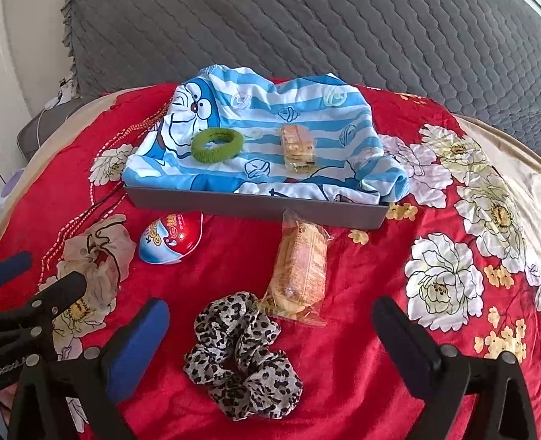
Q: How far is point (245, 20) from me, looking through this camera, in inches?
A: 18.0 inches
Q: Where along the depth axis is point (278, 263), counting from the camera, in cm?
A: 20.2 centimetres
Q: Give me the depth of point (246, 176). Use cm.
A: 30.2 centimetres
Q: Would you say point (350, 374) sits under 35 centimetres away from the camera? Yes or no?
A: yes
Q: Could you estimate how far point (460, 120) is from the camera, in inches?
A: 17.9 inches
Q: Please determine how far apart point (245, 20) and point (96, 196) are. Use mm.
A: 521 millimetres
